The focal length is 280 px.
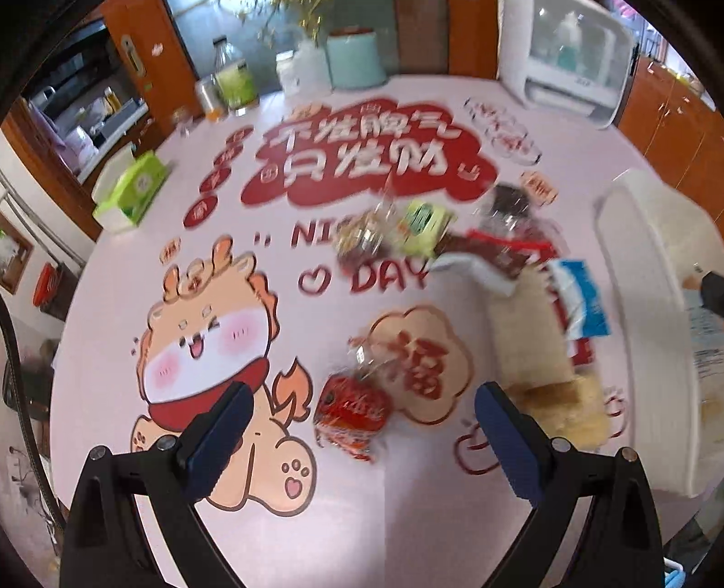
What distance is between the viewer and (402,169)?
30.3cm

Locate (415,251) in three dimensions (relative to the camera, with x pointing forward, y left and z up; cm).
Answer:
(23.2, -4.5, 3.6)

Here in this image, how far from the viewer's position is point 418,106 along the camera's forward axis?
1.274ft

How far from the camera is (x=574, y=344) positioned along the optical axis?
7.31 inches

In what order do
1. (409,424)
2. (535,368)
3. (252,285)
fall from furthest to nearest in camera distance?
(252,285) > (409,424) > (535,368)

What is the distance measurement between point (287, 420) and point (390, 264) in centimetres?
15.4

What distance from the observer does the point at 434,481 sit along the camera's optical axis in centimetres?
15.6

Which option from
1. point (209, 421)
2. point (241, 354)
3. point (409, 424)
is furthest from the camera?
point (241, 354)

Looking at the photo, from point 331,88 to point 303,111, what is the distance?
10.1 cm

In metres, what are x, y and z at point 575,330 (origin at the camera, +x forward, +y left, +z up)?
(0.181, -0.176, -0.027)

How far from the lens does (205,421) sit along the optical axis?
7.6 centimetres

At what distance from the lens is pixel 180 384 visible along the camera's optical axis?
0.209 metres

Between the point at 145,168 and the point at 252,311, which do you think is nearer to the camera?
the point at 252,311

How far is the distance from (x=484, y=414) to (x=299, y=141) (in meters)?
0.407

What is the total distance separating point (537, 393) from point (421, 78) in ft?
2.045

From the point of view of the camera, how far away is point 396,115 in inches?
14.77

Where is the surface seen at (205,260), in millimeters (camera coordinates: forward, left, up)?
(274, 173, 39)

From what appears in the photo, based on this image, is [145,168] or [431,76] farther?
[431,76]

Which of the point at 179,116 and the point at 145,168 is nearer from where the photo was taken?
the point at 145,168

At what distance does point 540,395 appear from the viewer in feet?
0.483

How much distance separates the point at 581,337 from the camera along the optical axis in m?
0.182

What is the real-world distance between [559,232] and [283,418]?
0.317 m

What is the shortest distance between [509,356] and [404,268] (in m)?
0.114
